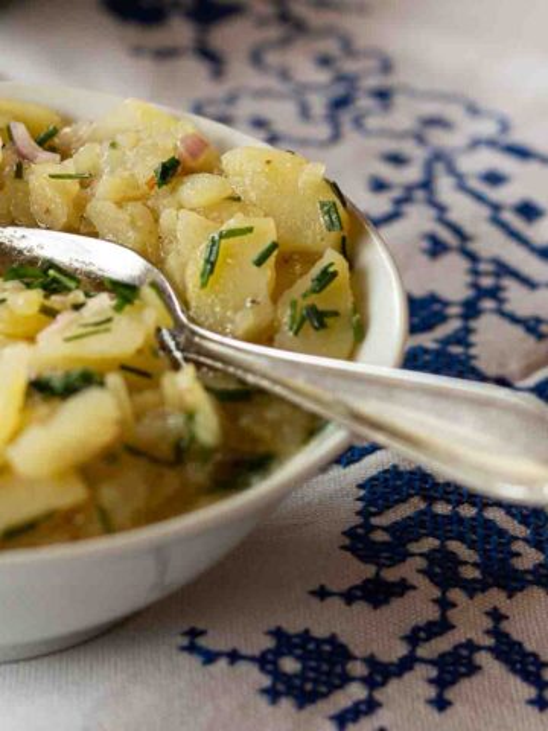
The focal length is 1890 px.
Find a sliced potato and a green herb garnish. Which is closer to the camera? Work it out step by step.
Sliced potato: at (289, 197), depth ≈ 50.2 cm
Green herb garnish: at (66, 383), depth ≈ 43.3 cm
Compare the depths: 43.3 < 50.2
Closer: green herb garnish
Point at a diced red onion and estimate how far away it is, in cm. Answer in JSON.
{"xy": [31, 145], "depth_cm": 53.1}
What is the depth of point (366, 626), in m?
0.472
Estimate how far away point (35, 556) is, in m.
0.399
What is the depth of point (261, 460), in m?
0.438
